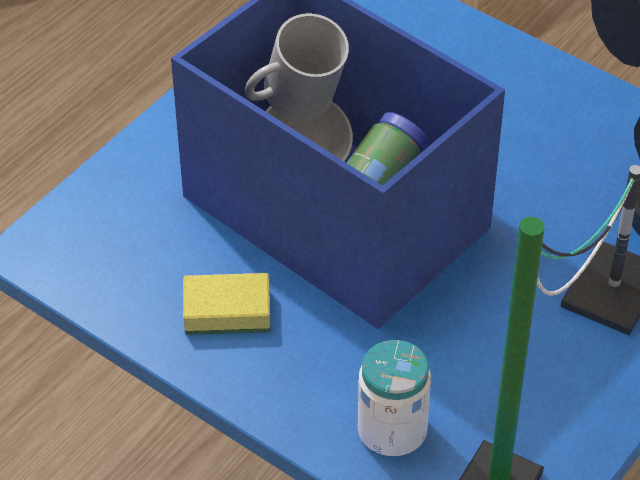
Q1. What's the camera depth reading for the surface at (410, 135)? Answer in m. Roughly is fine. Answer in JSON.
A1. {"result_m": 1.9}

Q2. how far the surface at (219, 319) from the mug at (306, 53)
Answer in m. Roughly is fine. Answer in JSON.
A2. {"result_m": 0.3}

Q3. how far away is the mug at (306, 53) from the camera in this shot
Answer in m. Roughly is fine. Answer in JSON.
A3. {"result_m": 2.0}

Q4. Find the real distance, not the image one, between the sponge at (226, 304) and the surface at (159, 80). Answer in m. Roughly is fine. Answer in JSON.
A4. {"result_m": 1.6}

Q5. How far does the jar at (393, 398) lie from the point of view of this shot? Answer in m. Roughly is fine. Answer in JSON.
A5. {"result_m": 1.8}

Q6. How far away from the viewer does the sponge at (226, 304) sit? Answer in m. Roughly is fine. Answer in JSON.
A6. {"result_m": 1.9}

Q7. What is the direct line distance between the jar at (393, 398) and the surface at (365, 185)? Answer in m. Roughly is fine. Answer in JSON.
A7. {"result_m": 0.2}

